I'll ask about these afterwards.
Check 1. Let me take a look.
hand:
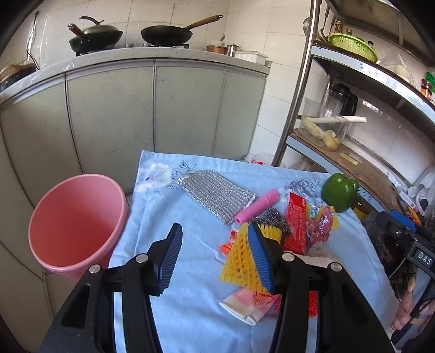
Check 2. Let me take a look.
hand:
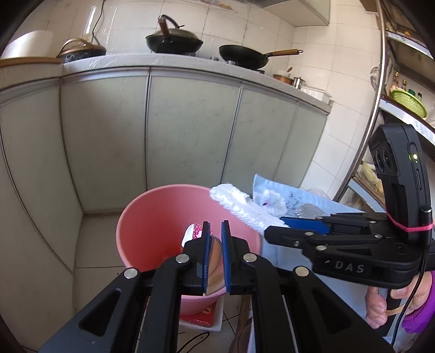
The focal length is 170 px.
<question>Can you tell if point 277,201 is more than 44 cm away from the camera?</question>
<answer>No</answer>
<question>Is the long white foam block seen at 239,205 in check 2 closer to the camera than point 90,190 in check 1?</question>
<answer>Yes</answer>
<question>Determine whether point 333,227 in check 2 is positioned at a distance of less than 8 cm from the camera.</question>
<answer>No</answer>
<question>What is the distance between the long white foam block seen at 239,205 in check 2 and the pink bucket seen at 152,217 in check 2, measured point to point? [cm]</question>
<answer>~20.5 cm</answer>
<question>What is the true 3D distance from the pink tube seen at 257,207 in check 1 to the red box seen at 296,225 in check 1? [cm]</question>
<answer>~7.8 cm</answer>
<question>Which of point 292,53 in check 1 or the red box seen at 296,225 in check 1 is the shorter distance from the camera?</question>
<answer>The red box seen at 296,225 in check 1</answer>
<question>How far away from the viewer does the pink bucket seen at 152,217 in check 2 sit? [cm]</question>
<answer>~31.0 cm</answer>
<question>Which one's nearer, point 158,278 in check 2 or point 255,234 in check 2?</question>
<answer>Point 158,278 in check 2</answer>
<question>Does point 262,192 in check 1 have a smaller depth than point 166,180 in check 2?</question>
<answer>Yes</answer>
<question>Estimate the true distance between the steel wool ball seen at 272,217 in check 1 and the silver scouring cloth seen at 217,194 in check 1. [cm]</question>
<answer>~10.7 cm</answer>
